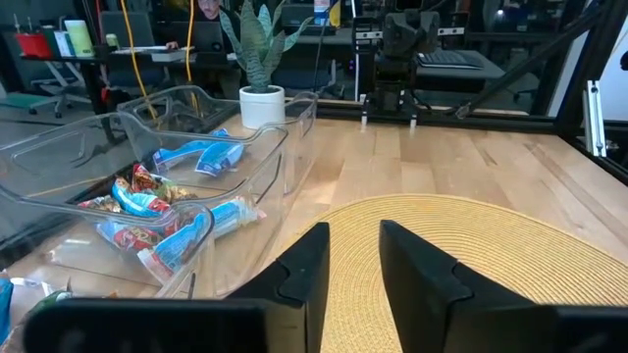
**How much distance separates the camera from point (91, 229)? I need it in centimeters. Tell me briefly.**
From where the picture was taken, point (91, 229) is about 36.0 cm away.

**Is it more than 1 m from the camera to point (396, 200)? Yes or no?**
no

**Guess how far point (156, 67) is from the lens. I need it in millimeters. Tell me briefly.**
The range from the camera to point (156, 67) is 2006 mm.

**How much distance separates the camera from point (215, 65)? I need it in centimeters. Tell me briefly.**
Measured from the camera, point (215, 65) is 192.0 cm away.

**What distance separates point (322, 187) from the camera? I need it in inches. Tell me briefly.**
Relative to the camera, point (322, 187) sits at a depth of 18.0 in.

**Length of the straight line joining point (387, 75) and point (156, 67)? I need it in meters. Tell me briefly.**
Straight-line distance, point (387, 75) to point (156, 67): 1.836 m.

